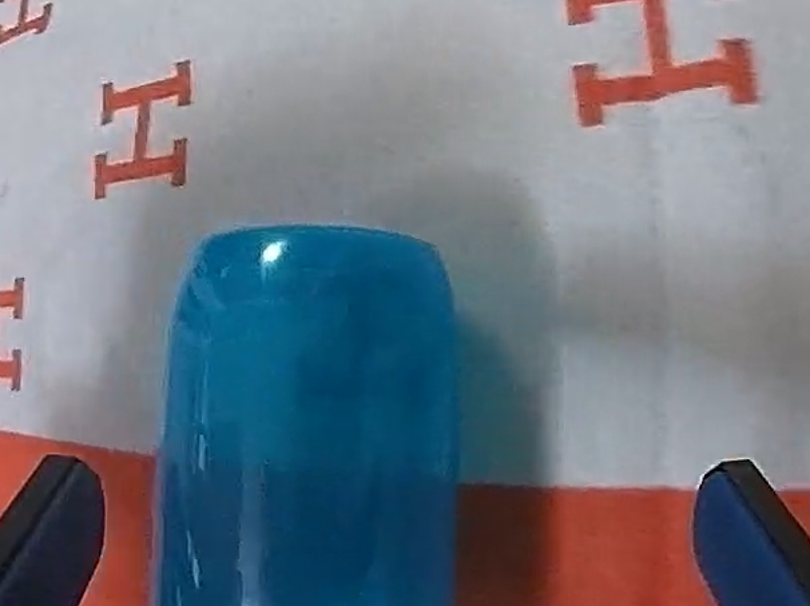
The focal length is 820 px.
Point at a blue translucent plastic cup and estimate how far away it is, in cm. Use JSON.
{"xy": [306, 477], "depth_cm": 17.0}
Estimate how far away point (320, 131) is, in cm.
25.3
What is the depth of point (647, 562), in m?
0.18
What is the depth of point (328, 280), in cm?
17.9
